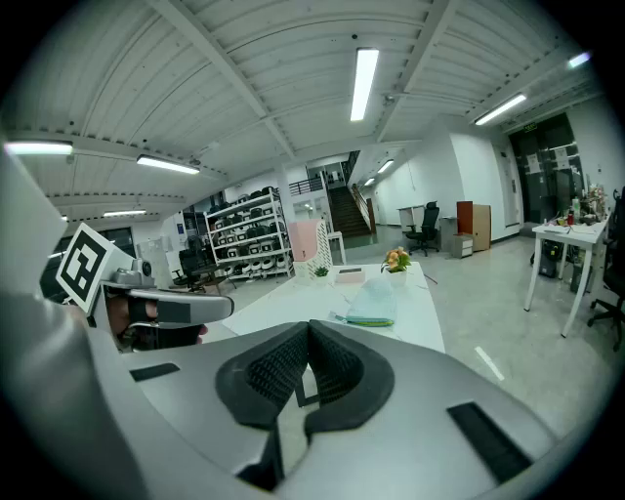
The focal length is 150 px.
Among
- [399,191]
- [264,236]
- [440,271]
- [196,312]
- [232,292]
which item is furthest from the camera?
[399,191]

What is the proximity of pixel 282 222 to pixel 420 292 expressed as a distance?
3142 mm

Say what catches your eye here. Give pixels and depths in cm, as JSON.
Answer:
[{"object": "pouch", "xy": [372, 304], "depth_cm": 41.3}]

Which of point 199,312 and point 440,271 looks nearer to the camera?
point 199,312

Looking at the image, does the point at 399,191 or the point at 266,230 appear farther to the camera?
the point at 399,191

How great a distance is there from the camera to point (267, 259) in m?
3.39

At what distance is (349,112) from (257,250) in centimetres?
339.3

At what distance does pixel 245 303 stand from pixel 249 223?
6.087 feet

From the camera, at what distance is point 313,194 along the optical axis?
14.479 ft

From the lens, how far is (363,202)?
4.64 metres

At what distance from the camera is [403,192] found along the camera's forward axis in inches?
157.23

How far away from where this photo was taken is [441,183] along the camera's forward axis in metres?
2.43

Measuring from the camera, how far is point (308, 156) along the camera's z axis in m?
3.16

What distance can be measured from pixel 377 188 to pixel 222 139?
5276 millimetres

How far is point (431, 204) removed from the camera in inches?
101.89

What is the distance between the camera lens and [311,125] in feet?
7.47

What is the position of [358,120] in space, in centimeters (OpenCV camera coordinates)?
(93.3, -245.0, 225.8)

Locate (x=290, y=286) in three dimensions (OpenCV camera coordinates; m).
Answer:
(-0.107, 0.210, 0.762)
